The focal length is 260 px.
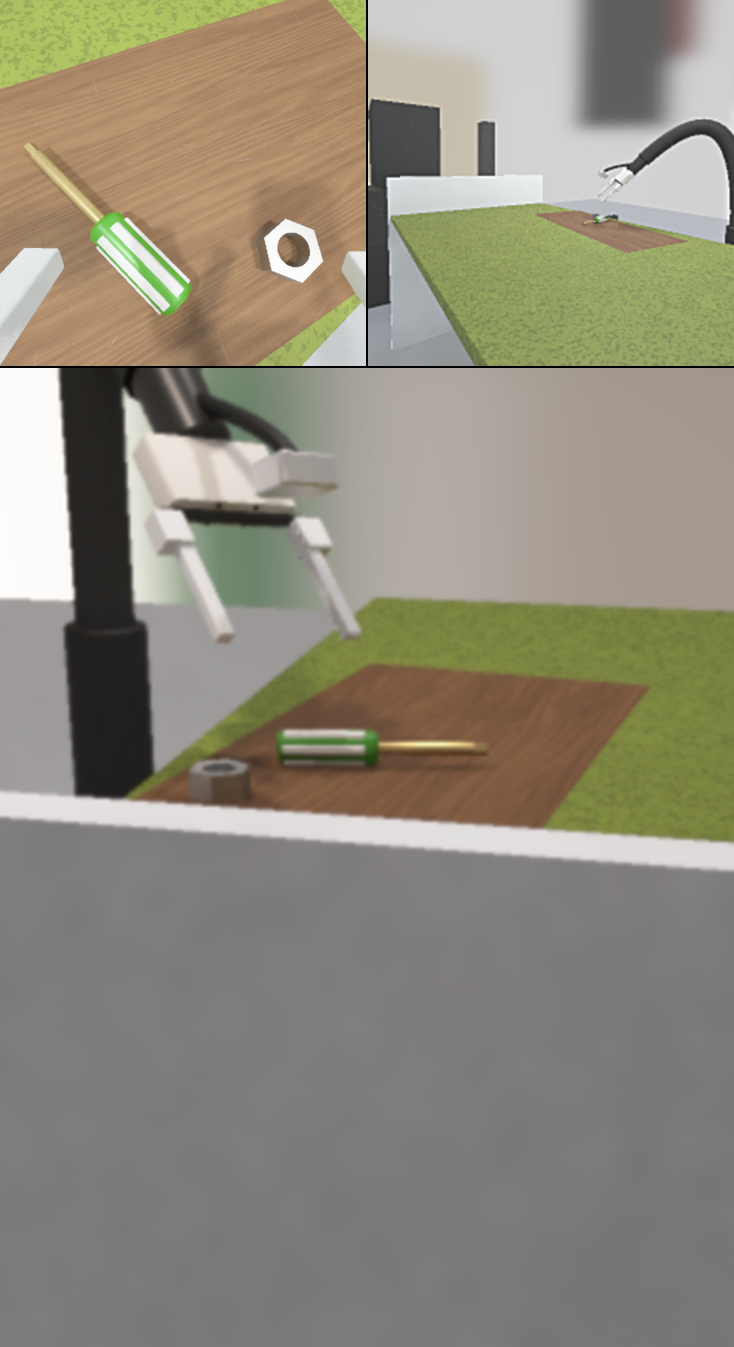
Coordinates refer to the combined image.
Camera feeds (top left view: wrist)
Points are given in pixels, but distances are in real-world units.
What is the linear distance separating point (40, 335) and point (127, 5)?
0.995ft

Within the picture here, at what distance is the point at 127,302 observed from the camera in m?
0.183

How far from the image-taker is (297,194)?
21.3 centimetres

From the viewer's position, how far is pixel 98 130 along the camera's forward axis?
0.225 metres

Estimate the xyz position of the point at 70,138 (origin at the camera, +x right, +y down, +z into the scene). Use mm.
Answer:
(-92, -38, 222)

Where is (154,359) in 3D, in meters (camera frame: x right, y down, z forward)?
(-0.018, 0.117, 0.172)

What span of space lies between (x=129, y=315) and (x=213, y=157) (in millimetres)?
135

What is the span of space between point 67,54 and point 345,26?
29.9cm

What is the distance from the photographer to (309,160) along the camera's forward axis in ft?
0.733

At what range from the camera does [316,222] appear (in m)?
0.206

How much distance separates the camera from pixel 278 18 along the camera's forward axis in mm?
279

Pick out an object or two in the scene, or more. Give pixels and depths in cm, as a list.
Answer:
- screwdriver (124,245): 16.9 cm
- nut (302,245): 18.8 cm

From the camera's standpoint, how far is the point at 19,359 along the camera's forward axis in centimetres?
17.1

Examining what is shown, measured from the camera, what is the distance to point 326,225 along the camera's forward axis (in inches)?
8.08

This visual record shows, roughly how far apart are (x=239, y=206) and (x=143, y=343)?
4.68 inches
